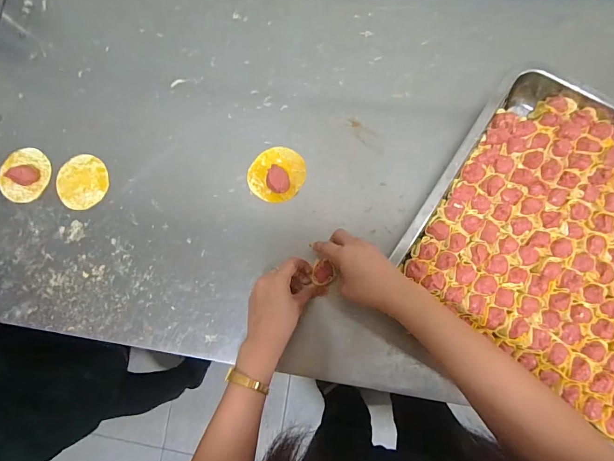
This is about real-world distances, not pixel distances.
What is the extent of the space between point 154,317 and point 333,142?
364 millimetres

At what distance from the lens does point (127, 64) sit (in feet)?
2.036

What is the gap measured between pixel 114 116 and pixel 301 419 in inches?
40.52

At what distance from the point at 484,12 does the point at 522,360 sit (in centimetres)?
51.2

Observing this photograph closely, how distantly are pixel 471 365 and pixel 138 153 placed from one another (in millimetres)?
538

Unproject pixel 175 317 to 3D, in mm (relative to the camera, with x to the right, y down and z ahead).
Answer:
(-186, 125, 517)

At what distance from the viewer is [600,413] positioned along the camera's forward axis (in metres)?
0.427

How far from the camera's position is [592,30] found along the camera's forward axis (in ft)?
1.887

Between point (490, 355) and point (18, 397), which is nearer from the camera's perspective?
point (490, 355)

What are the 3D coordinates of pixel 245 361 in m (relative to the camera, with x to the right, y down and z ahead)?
(-0.072, 0.154, 0.421)

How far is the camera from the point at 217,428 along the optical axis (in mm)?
372

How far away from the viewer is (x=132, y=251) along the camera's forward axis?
1.795ft

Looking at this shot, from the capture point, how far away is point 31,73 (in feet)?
2.033

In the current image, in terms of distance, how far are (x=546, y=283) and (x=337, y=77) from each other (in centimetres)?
41.1

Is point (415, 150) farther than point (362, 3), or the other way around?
point (362, 3)

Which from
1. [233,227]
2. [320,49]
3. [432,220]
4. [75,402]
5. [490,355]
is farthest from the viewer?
[75,402]

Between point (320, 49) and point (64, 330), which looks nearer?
point (64, 330)

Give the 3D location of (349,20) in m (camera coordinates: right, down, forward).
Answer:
(0.065, -0.322, 0.603)

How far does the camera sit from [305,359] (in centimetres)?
51.3

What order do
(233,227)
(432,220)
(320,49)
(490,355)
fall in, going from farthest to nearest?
(320,49) > (233,227) > (432,220) > (490,355)

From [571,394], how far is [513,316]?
110 millimetres

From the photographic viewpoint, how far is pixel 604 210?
48.0cm

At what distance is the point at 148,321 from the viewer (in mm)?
520
